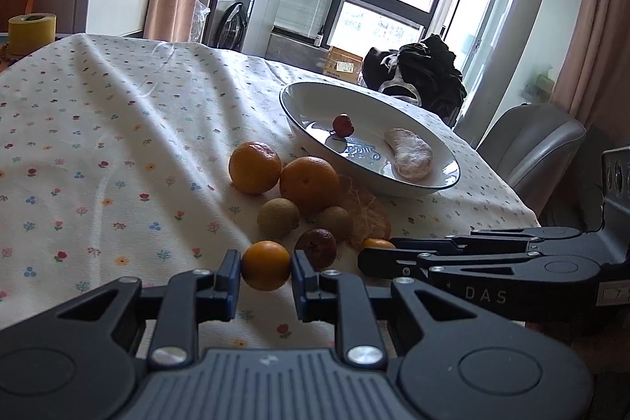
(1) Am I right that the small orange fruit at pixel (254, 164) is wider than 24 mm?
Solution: yes
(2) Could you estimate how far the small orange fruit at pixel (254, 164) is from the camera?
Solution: 237 mm
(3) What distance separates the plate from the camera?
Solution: 381 mm
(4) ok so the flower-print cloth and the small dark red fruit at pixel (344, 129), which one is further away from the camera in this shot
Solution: the small dark red fruit
